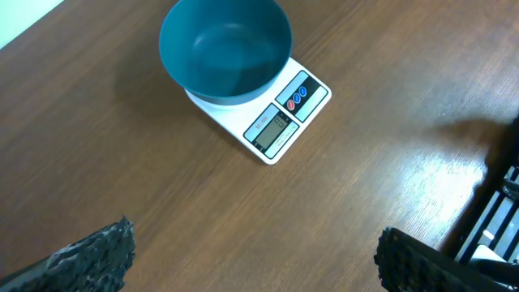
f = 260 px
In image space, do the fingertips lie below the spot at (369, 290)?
No
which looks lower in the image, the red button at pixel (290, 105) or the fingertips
The fingertips
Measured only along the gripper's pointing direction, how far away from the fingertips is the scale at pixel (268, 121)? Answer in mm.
295 millimeters
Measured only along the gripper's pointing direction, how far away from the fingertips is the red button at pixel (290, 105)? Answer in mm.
313 millimeters
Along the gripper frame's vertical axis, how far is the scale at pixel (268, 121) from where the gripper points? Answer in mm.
Down by 66 millimeters
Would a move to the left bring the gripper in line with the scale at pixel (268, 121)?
No
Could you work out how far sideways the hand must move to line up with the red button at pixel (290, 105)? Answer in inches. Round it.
Right by 2 inches
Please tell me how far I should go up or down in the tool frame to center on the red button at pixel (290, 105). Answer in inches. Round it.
Down by 2 inches
